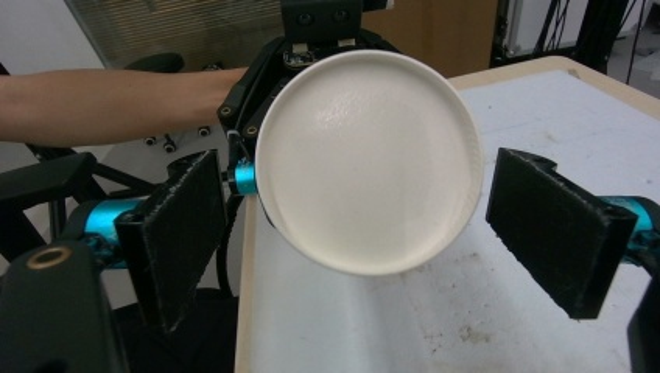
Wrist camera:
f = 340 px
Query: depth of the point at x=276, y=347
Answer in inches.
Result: 10.9 inches
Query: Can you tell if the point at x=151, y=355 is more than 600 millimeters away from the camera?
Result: no
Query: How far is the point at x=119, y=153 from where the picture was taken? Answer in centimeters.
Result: 201.7 centimeters
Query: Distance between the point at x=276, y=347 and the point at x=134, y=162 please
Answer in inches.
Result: 76.6 inches
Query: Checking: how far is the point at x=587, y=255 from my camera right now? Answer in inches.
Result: 2.8 inches
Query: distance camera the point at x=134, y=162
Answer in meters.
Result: 1.892 meters
